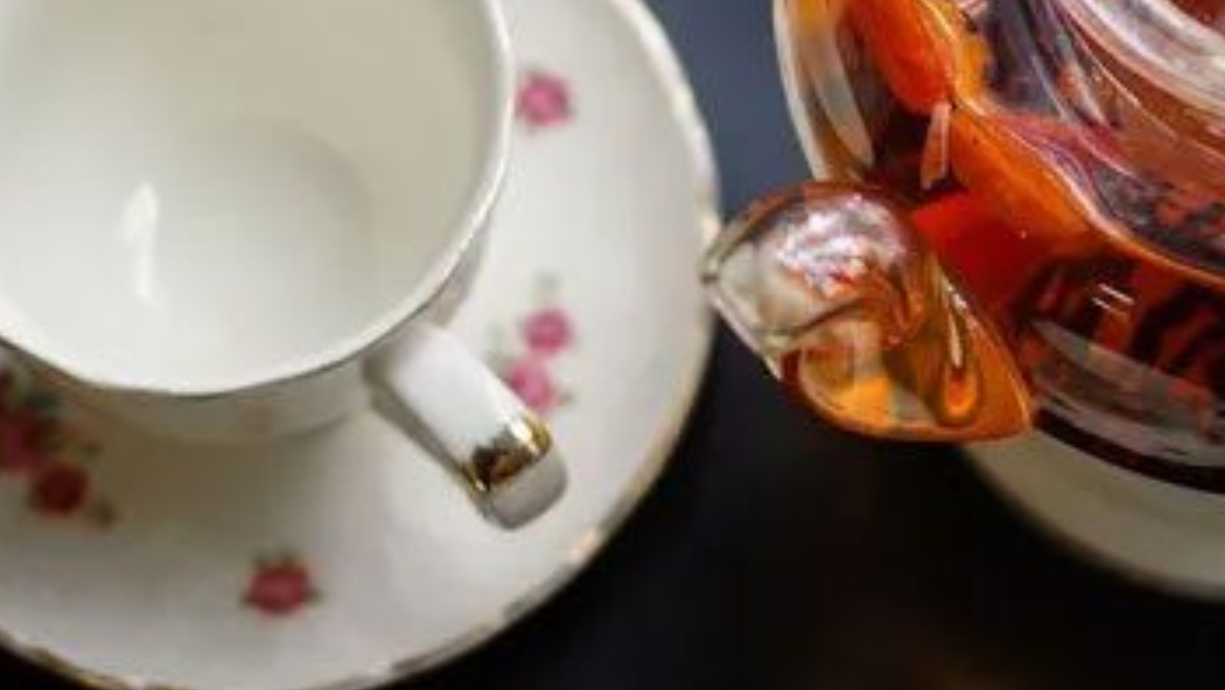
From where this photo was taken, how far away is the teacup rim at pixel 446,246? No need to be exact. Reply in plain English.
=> Looking through the camera, the teacup rim at pixel 446,246 is about 60 centimetres away.
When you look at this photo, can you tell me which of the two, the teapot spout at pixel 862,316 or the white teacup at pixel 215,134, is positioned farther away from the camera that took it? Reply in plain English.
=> Looking at the teapot spout at pixel 862,316 and the white teacup at pixel 215,134, the one further back is the white teacup.
